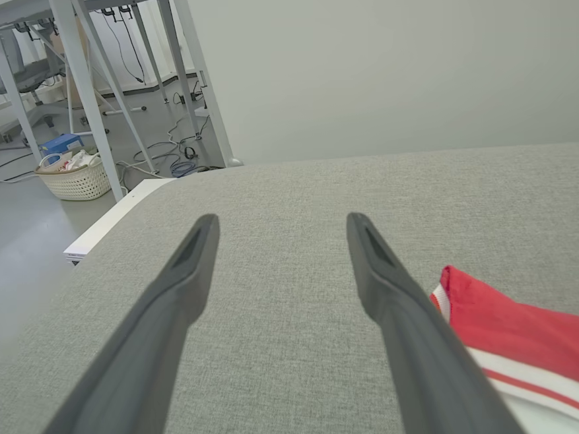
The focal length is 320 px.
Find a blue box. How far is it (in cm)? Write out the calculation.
Position in the image: (69, 141)
Edge pixels: (40, 151), (80, 137)
Apparent size = √((80 - 40)² + (151 - 137)²) = 42 px
True size ≈ 19.6 cm
Depth = focal length × true size / apparent size = 320 × 19.6 / 42 = 149.3 cm
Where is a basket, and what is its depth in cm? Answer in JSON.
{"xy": [81, 184], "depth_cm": 135.1}
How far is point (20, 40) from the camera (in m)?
2.24
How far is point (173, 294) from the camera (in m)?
0.07
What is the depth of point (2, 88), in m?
2.23
